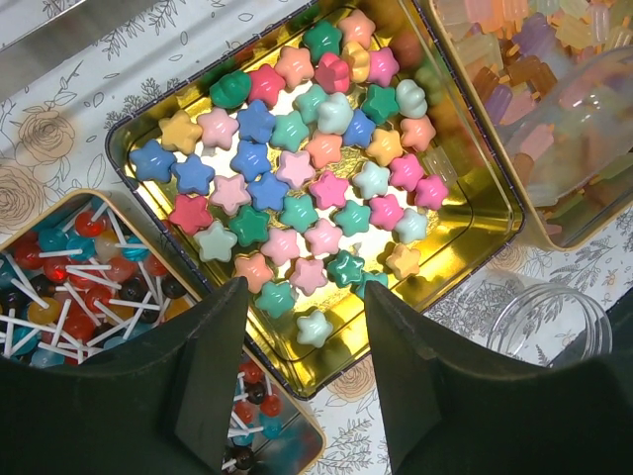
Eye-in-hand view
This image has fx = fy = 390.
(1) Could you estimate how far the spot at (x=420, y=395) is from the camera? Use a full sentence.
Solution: Measured from the camera, the spot at (x=420, y=395) is 3.0 inches away.
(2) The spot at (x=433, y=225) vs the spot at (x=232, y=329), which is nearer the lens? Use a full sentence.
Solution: Between the spot at (x=433, y=225) and the spot at (x=232, y=329), the one more in the foreground is the spot at (x=232, y=329).
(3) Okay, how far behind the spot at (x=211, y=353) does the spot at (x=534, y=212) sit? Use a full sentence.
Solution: Seen from the camera, the spot at (x=534, y=212) lies further off than the spot at (x=211, y=353) by about 4.9 inches.
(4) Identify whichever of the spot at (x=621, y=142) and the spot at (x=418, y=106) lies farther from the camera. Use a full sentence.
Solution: Between the spot at (x=418, y=106) and the spot at (x=621, y=142), the one that lies farther from the camera is the spot at (x=621, y=142).
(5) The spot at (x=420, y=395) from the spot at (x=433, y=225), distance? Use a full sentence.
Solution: Between the spot at (x=420, y=395) and the spot at (x=433, y=225), the distance is 8.0 inches.
